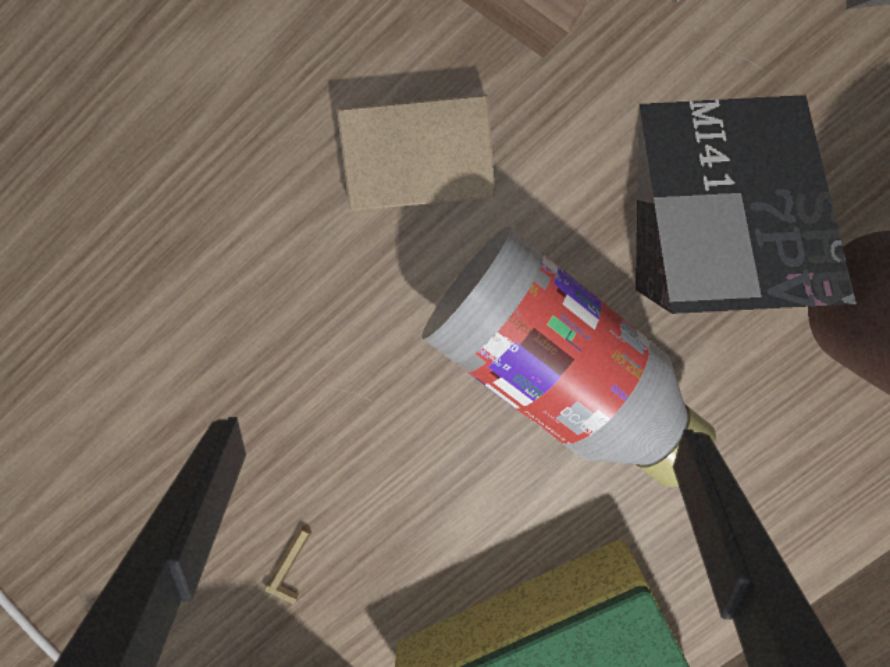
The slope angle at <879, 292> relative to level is 88°.
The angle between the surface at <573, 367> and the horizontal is 6°.
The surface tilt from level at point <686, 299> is 31°.
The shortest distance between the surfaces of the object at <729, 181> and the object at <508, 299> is 1 cm.
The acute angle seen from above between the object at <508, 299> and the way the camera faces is 49°.
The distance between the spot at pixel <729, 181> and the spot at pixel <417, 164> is 11 cm.
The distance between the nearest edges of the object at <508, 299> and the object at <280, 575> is 11 cm.
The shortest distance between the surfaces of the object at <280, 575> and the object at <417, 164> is 14 cm.
